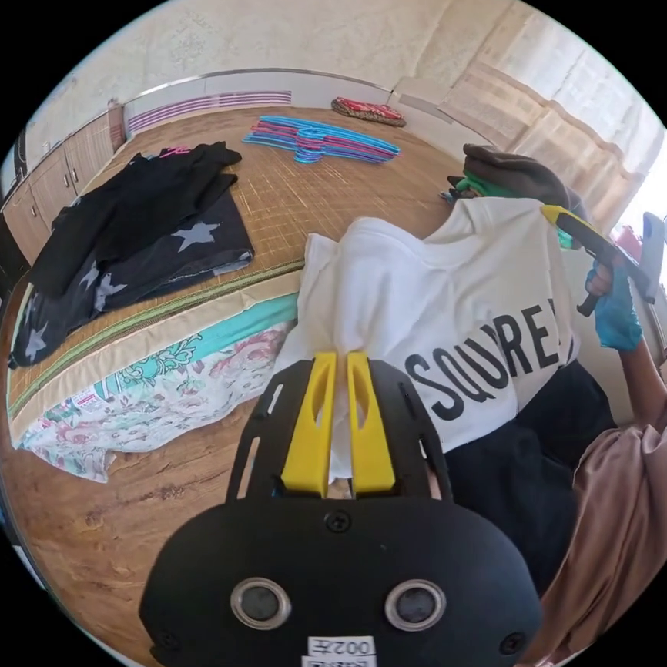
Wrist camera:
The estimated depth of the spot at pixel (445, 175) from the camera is 83.2 cm.
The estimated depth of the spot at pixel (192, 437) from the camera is 64.4 cm.
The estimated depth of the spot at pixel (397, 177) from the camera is 60.2 cm.
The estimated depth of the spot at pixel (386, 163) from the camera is 67.3 cm.
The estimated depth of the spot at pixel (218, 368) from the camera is 28.7 cm.
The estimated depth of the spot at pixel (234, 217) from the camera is 33.2 cm.
